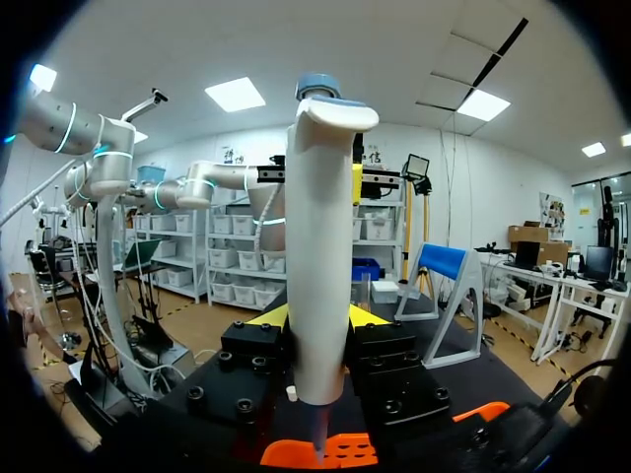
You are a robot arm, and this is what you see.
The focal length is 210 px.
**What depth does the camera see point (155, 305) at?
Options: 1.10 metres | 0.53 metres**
1.10 metres

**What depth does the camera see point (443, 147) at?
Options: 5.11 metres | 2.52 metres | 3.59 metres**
2.52 metres

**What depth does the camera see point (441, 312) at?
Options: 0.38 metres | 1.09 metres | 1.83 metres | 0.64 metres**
0.64 metres

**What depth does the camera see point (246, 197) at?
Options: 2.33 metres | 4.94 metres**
2.33 metres

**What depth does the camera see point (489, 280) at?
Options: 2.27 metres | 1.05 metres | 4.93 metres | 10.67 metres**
2.27 metres

